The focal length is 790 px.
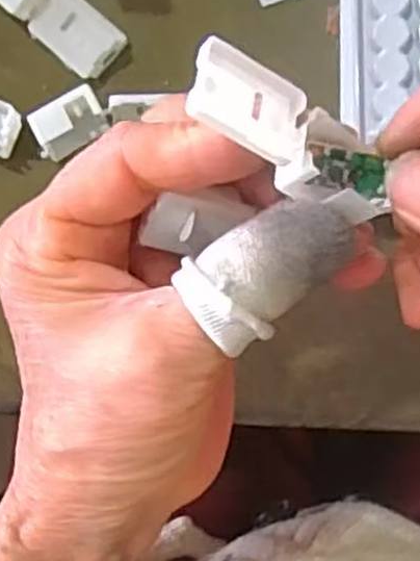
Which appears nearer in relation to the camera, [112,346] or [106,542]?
[112,346]

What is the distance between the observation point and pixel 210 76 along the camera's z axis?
6.75 inches

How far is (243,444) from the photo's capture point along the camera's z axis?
0.383m

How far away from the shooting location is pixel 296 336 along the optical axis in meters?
0.296

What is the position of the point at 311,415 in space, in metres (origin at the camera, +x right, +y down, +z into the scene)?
(0.037, 0.050, 0.292)

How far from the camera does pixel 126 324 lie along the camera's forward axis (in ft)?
0.635

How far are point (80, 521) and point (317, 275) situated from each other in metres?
0.093

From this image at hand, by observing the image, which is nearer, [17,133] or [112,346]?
[112,346]

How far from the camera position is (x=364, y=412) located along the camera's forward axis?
295 mm

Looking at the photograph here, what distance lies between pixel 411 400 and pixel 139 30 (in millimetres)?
170

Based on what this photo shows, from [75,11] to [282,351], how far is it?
14.2cm

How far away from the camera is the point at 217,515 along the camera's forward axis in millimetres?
371

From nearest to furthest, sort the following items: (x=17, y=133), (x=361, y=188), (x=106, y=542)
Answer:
(x=361, y=188) < (x=106, y=542) < (x=17, y=133)

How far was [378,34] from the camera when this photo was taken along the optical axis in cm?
27.6

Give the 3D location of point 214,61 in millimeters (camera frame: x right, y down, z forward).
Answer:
(1, -47, 173)

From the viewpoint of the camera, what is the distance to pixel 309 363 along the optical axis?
29.6 centimetres

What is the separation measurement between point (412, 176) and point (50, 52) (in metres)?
0.159

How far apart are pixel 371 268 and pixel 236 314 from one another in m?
0.044

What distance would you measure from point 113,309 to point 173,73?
12.9cm

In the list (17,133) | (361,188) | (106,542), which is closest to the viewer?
(361,188)

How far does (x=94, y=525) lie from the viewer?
0.213m

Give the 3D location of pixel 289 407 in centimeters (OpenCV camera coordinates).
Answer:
(2.9, 4.7, 29.2)
